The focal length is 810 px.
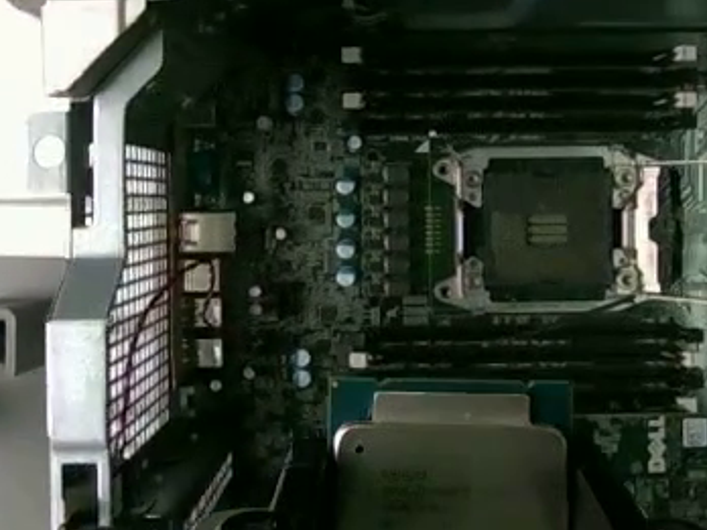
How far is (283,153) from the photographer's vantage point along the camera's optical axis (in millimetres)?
369

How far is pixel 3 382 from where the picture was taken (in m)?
0.402

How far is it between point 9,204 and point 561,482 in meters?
0.332

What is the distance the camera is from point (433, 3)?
309mm

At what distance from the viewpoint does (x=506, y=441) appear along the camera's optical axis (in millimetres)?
150

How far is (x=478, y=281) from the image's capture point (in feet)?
1.193

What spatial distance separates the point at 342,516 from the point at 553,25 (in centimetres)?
26.8

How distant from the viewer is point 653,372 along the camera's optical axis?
1.198ft

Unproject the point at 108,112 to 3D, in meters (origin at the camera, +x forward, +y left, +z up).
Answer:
(0.237, 0.071, 0.045)

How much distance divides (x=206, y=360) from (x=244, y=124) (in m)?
0.107

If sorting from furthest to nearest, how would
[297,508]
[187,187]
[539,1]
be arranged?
[187,187]
[539,1]
[297,508]

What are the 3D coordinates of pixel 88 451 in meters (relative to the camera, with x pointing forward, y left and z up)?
(0.230, 0.072, -0.051)

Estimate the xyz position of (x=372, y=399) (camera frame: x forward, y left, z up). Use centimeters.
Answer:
(15.6, -0.4, -2.5)

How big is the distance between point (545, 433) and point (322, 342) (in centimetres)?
23.1

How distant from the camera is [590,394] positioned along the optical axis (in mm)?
369

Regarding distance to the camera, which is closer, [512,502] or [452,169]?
[512,502]

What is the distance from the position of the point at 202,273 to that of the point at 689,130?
8.98 inches

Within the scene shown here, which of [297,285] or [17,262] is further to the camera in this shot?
[17,262]

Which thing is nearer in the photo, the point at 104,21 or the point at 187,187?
the point at 104,21

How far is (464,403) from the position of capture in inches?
6.16

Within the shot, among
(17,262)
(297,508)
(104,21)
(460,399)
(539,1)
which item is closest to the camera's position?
(297,508)

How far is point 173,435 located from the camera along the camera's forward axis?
1.098ft

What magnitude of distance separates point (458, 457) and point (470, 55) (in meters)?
0.250
